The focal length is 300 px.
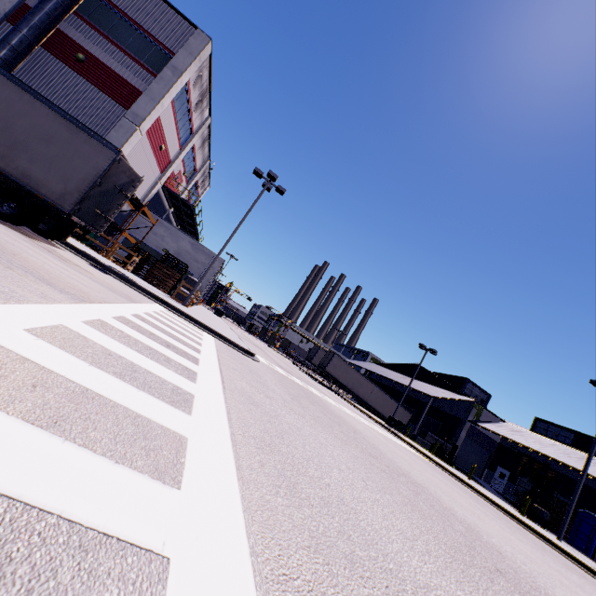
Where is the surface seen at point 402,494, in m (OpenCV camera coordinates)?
(2.11, 3.94, 6.00)

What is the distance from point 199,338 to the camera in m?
10.4

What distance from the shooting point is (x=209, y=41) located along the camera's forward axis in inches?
736

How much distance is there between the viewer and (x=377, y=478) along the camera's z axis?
6012 millimetres

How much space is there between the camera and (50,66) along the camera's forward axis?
16.4 meters

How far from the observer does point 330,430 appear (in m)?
8.12

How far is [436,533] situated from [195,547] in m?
4.78

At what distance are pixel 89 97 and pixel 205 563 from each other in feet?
75.5

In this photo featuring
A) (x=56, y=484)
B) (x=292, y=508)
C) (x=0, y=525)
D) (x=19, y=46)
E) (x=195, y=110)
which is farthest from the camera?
(x=195, y=110)

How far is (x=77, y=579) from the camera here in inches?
45.9

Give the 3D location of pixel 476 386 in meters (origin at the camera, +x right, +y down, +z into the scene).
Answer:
(24.03, 11.86, 40.16)

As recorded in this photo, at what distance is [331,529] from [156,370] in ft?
9.70

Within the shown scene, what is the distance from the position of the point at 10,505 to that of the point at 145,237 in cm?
2696

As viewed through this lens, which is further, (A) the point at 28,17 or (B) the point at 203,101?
(B) the point at 203,101

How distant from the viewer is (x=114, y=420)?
237 centimetres

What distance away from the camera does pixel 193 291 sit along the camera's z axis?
18.2m

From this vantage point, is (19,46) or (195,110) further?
(195,110)

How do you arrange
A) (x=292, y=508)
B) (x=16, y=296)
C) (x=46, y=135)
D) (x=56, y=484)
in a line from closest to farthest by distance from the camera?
(x=56, y=484)
(x=292, y=508)
(x=16, y=296)
(x=46, y=135)

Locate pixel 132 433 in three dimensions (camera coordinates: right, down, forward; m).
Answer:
(-1.31, 1.07, 2.35)

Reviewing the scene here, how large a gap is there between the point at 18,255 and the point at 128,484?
645 cm

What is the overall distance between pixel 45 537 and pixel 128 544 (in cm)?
36

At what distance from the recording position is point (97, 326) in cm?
454

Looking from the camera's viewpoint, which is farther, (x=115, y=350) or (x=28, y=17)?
(x=28, y=17)
